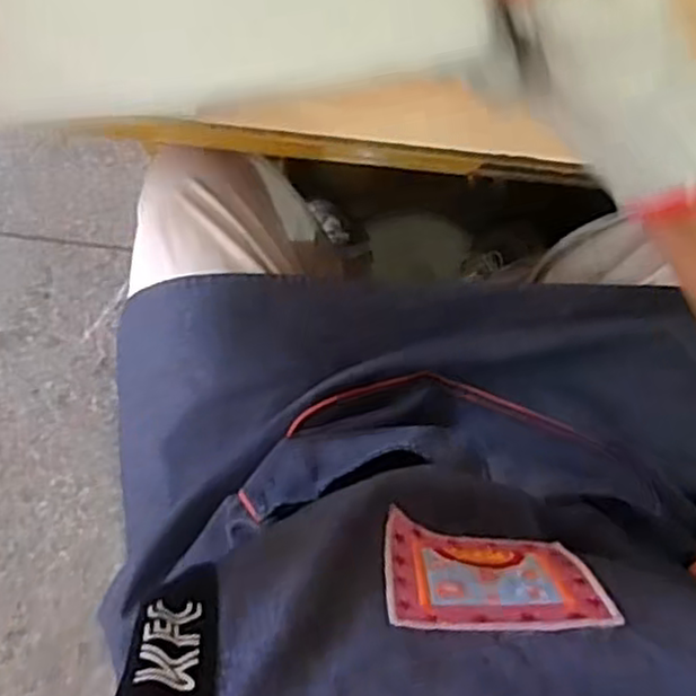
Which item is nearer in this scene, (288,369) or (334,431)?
(334,431)

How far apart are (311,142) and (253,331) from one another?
0.488 ft

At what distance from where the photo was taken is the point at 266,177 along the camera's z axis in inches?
26.99

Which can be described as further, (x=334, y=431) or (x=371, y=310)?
(x=371, y=310)

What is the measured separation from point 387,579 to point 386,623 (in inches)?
1.09

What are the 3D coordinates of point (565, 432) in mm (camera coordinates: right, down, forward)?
(153, 55, 571)

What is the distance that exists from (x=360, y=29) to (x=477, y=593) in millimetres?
550

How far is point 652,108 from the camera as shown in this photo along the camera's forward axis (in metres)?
0.264

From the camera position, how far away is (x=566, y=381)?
632 mm

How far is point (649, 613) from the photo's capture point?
29.6 cm

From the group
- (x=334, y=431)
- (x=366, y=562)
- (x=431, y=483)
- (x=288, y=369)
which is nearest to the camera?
(x=366, y=562)

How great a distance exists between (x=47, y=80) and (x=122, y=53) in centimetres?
6.8

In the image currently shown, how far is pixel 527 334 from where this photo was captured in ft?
2.076

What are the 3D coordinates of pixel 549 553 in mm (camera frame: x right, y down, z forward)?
(85, 82, 350)

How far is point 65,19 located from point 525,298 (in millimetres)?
441

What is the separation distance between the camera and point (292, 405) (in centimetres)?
57.4

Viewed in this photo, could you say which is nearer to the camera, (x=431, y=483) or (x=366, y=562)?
(x=366, y=562)

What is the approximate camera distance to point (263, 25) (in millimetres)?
682

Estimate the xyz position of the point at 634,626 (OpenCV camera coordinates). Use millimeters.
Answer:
(98, 91, 289)

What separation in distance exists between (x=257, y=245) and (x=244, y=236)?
0.51 inches

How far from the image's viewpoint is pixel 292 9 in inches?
27.06

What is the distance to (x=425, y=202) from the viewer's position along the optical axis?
125.2cm

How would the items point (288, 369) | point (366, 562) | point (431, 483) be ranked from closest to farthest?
point (366, 562)
point (431, 483)
point (288, 369)
